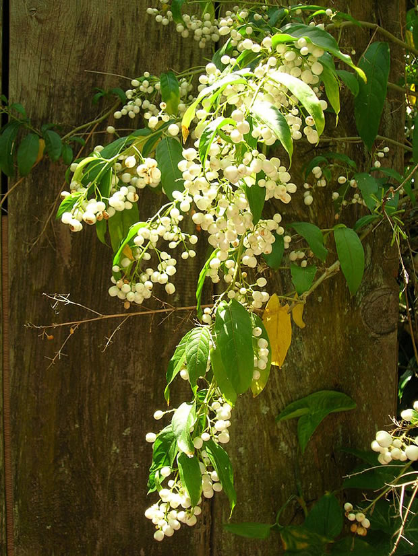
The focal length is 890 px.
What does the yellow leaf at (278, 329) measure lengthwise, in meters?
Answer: Looks like 0.069 meters.
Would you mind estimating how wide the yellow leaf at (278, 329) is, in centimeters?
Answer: About 2.4 centimeters, judging by the image.
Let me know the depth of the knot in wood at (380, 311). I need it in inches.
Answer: 37.8 inches.
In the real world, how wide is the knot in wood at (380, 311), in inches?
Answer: Probably around 1.5 inches.
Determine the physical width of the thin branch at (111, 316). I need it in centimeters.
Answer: I'd say 0.3 centimeters.
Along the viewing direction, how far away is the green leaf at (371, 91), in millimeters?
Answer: Close to 840 millimeters.
